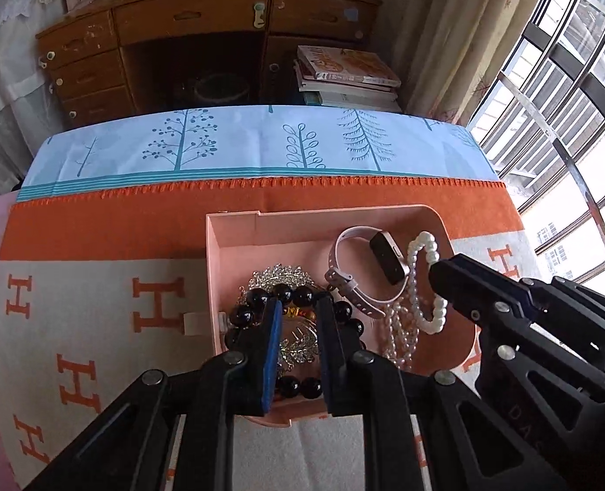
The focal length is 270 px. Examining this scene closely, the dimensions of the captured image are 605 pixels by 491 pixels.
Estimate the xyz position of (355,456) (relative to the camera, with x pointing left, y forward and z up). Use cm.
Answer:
(-3.7, 14.3, -14.8)

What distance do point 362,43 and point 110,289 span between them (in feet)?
2.96

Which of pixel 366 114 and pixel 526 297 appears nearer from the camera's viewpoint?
pixel 526 297

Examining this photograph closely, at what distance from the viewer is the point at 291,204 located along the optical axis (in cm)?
22.1

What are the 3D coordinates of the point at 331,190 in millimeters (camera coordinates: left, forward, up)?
(-26, 233, 49)

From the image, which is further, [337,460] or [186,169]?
[186,169]

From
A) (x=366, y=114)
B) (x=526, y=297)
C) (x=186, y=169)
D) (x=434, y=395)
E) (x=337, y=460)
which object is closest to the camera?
(x=434, y=395)

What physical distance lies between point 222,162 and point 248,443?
0.23 metres

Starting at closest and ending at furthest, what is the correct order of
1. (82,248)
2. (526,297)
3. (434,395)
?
(434,395) → (526,297) → (82,248)

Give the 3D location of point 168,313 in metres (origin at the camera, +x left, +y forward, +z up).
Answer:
(0.093, 0.169, -0.048)

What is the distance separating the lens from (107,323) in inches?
6.11

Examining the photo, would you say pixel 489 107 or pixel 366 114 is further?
pixel 489 107

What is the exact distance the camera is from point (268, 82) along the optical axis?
77.9cm

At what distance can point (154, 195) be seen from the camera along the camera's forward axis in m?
0.20

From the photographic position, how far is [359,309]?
6.95 inches

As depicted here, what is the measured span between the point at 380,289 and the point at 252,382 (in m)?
0.14

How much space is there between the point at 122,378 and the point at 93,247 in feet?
0.36

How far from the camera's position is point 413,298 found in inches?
6.96

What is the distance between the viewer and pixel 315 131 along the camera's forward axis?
0.27 meters

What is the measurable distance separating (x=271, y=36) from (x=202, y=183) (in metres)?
0.69

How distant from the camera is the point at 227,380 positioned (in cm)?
6.7

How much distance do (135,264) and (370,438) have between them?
0.635ft

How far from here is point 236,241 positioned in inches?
7.41
